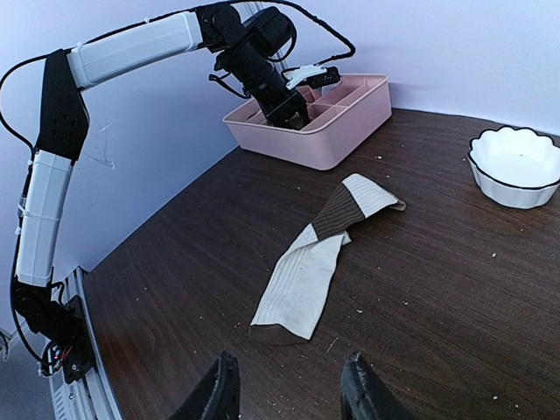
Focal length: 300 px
Prompt: Is the white scalloped bowl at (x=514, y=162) less than 780 millimetres away from the gripper tips or not? Yes or no?
Response: yes

Prompt: The pink compartment tray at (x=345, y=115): still ahead of the fingertips after they advance 320 millimetres in the direction they face? Yes or no?
Response: yes

Prompt: Right or left: which way to slide the gripper toward the pink compartment tray?
Response: right

